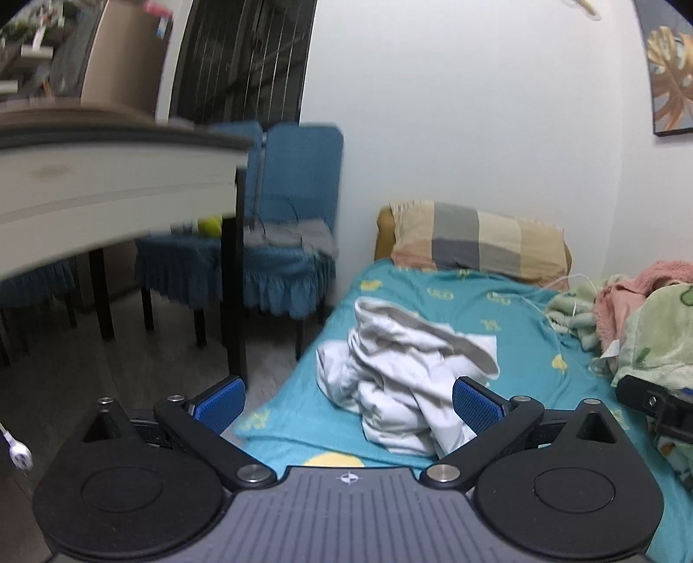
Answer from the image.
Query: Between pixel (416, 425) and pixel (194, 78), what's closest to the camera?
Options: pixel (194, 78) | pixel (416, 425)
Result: pixel (416, 425)
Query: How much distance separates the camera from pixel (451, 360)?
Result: 1 ft
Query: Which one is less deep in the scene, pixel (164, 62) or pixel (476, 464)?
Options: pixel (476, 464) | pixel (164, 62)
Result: pixel (476, 464)
